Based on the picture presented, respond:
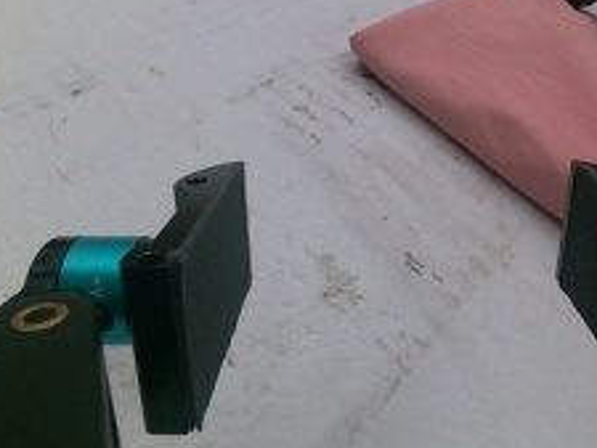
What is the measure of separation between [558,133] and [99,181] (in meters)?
0.18

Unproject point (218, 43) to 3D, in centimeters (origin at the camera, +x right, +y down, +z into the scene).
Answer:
(-3.5, -8.0, 25.7)

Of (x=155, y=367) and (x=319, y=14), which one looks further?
(x=319, y=14)

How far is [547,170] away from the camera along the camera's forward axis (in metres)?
0.23

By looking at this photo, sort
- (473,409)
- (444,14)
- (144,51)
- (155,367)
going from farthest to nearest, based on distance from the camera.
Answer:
1. (444,14)
2. (144,51)
3. (473,409)
4. (155,367)

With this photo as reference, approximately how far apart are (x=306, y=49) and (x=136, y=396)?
17.7 centimetres

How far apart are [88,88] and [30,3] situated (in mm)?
56

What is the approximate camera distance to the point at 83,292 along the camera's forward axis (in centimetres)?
8.3

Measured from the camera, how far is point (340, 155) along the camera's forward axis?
0.23m

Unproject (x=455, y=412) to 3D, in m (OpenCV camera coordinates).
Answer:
(0.047, 0.057, 0.172)

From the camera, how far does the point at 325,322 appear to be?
18.1cm

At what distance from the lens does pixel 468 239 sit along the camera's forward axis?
216 mm

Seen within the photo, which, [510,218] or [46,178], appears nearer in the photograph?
[46,178]

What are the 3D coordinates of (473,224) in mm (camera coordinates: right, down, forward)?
(69, 0, 222)

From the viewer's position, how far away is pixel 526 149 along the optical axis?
0.23m

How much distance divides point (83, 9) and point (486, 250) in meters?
0.20

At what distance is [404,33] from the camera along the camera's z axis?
261mm

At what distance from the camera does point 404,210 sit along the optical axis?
219 millimetres

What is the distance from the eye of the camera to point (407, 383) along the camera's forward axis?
0.17 m

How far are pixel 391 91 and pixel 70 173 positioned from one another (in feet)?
0.47

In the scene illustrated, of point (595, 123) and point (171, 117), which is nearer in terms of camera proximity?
point (171, 117)

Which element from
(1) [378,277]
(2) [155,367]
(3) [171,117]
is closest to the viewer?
(2) [155,367]

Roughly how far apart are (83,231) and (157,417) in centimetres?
11.2
